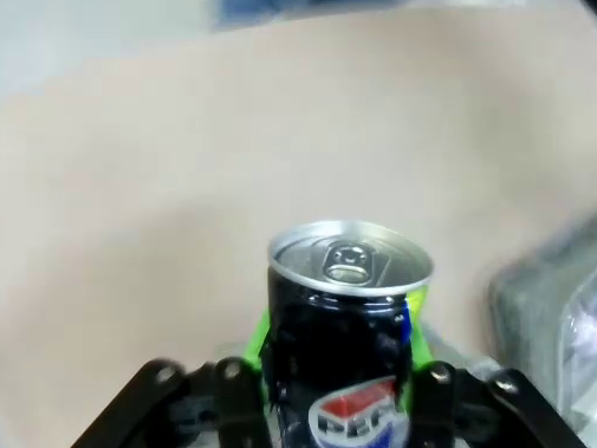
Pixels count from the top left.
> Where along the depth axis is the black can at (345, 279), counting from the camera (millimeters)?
I'd say 131 mm.
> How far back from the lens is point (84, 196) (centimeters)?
30.8 cm or so.
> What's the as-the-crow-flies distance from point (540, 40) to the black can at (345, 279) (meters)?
About 0.483 m, straight-line.
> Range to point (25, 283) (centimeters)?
Estimated at 29.4 cm.
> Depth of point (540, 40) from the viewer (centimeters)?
Its depth is about 43.7 cm.
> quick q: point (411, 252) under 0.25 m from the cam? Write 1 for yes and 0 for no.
1
